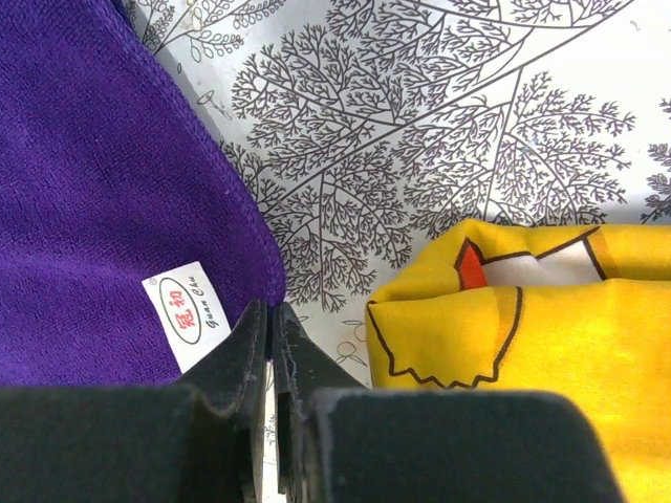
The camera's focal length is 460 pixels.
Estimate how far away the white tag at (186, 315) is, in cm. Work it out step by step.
Physical span ≈ 2.2 cm
Opposite edges: (163, 326), (219, 302)
Span in the image = √((219 - 163)² + (326 - 302)²) = 61 px
Distance = focal length · physical span / span in the image = 460 · 2.2 / 61 = 16.6 cm
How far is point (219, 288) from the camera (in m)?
0.16
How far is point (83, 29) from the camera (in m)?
0.14
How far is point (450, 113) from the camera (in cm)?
13.1
